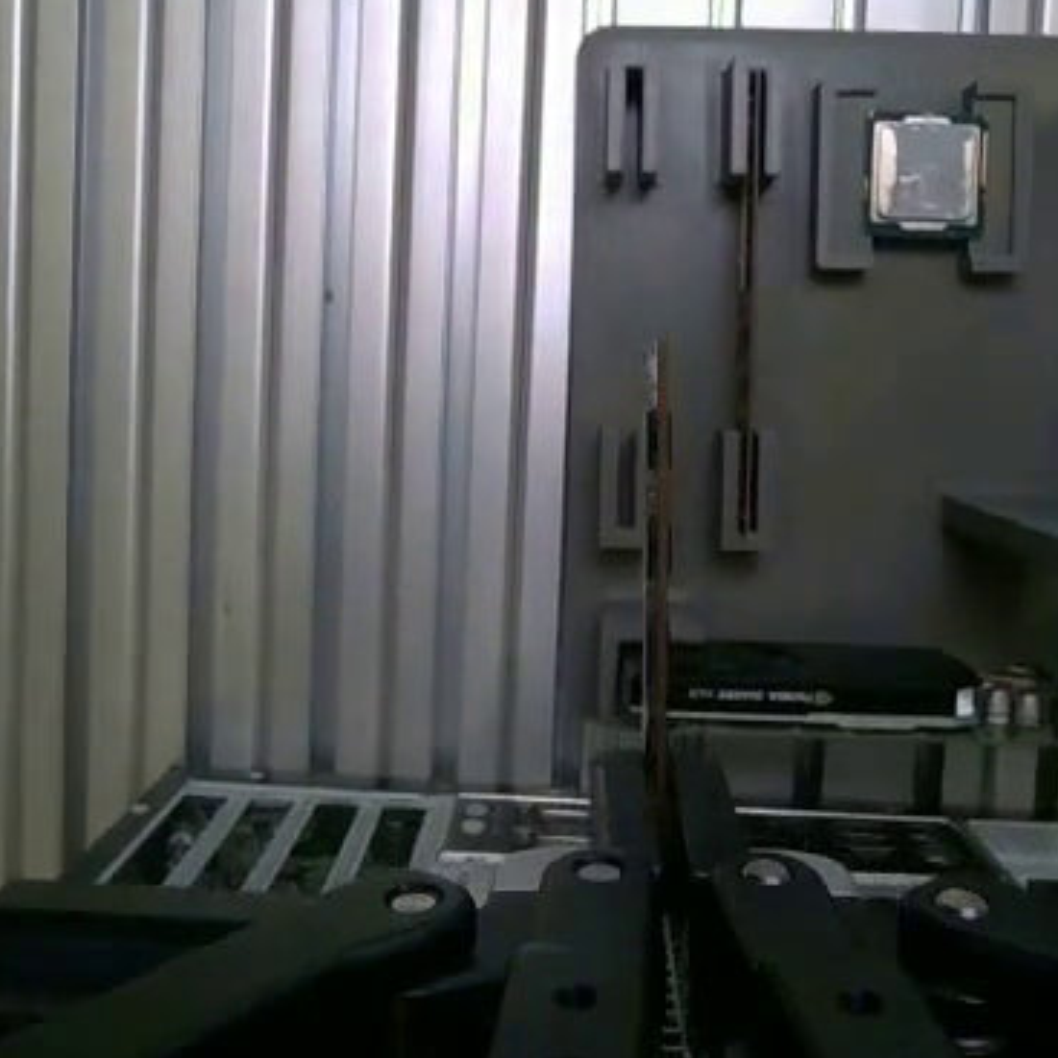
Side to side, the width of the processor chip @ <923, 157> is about 3.4 cm.
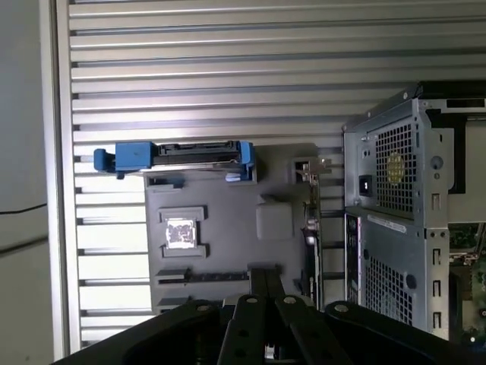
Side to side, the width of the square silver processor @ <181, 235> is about 3.6 cm.
